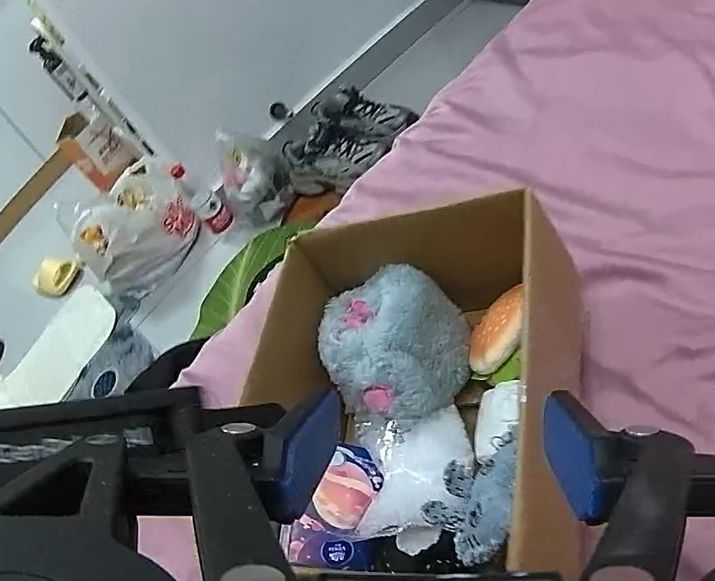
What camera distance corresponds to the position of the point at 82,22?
3.732 ft

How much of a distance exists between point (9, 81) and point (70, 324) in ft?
3.839

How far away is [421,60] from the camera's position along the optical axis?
1524 mm

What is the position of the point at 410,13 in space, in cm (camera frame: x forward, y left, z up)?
(154.9, -12.6, 73.4)

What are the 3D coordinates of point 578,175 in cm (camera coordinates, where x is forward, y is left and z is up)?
(41.8, -15.4, 8.1)

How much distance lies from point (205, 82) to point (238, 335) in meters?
1.025

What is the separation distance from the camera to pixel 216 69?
134.8 cm

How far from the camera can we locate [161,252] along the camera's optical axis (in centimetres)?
142.7

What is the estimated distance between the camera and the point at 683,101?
1.303ft

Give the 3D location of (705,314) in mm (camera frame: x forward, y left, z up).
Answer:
(307, -189, -15)

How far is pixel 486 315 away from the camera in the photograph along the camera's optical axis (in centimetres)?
34.9

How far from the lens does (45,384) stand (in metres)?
1.458

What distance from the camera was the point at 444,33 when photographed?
1.554 metres

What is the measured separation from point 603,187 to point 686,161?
0.061 metres

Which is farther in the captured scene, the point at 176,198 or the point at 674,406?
the point at 176,198

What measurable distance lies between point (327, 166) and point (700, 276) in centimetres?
101.7

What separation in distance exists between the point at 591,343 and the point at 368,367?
128mm

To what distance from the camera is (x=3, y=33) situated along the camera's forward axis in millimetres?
1973

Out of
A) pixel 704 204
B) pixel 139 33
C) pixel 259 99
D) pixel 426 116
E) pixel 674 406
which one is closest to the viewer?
pixel 674 406

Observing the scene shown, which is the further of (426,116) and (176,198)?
(176,198)

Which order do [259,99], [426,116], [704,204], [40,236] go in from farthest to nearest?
[40,236] → [259,99] → [426,116] → [704,204]

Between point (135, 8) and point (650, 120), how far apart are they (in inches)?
45.06

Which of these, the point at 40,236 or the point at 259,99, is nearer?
the point at 259,99
